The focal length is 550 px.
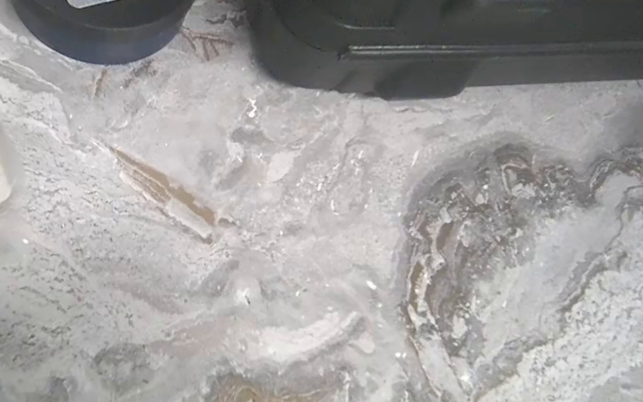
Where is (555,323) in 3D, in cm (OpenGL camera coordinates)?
(8.9, -4.7, -25.0)

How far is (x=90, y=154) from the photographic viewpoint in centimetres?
19.5

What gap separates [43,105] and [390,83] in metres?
0.14

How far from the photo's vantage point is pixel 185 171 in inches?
8.22

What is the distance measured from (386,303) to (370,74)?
8.3 cm

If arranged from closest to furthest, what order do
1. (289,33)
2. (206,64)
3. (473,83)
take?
(289,33)
(206,64)
(473,83)

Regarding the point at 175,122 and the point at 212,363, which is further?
the point at 175,122

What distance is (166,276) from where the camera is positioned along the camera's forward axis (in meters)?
0.19

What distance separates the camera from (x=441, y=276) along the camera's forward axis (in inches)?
9.32

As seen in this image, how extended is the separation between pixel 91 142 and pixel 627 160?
24.8 centimetres

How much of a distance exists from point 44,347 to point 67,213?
0.05m

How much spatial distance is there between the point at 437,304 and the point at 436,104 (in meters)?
0.09

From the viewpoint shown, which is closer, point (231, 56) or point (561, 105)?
point (231, 56)

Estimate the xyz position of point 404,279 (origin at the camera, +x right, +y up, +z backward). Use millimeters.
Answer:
(30, -29, -230)

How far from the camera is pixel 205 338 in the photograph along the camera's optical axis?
18.7cm

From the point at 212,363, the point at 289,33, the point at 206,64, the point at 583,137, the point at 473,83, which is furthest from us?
the point at 583,137

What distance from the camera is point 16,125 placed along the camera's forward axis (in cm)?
18.7

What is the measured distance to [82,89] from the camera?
0.670ft

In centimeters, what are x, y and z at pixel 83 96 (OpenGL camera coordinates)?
(-9.4, 3.9, -20.3)

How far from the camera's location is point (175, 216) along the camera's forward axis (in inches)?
7.86

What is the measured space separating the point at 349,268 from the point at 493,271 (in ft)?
0.21

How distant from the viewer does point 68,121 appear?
196mm

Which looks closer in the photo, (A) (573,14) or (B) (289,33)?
(B) (289,33)
